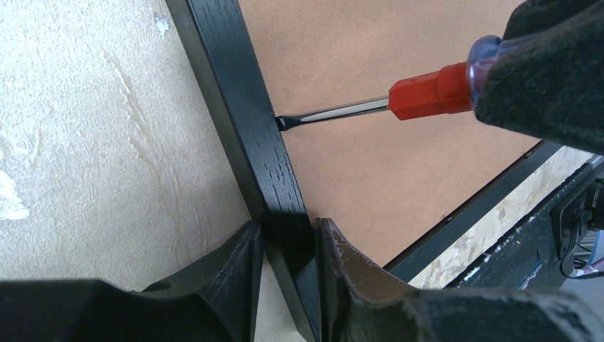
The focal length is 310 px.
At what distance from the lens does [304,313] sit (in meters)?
0.15

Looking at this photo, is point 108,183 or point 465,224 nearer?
point 108,183

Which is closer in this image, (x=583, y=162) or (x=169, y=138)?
(x=169, y=138)

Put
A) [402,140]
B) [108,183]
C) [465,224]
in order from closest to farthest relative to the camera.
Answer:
[108,183] → [402,140] → [465,224]

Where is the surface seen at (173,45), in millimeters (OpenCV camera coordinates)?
(-55, -53, 125)

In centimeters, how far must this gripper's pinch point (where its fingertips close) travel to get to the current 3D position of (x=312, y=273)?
2.6

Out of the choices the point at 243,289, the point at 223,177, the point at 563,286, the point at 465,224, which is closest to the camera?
the point at 243,289

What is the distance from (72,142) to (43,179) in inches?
0.63

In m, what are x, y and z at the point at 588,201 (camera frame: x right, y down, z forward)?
(0.351, 0.034, 0.376)

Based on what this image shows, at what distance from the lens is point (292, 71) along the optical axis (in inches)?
5.34

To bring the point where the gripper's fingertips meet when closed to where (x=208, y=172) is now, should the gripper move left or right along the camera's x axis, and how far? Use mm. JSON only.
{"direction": "left", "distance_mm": 37}

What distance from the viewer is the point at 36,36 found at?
4.05 inches

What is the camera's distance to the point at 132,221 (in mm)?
125

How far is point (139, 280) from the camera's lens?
0.424ft

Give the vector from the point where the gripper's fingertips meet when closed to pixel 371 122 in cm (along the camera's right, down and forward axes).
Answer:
(4.3, -5.2, 1.6)

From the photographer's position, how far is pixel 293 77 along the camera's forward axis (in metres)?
0.14

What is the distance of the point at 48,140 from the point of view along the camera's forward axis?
10.8 centimetres

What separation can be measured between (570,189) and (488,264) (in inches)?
7.38

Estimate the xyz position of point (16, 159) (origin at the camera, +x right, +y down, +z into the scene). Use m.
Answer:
(-0.099, -0.005, 0.104)

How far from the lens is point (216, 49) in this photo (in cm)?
11.2

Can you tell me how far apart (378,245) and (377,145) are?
59 millimetres

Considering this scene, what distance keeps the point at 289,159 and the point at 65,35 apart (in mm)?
93

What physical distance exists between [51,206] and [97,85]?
0.05 m

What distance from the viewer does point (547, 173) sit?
1.116ft

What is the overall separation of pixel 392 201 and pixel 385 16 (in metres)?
0.10

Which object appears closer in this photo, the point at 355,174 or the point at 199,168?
the point at 199,168

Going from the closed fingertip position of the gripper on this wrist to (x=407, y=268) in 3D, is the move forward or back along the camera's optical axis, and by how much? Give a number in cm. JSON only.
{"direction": "forward", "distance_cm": 4.2}
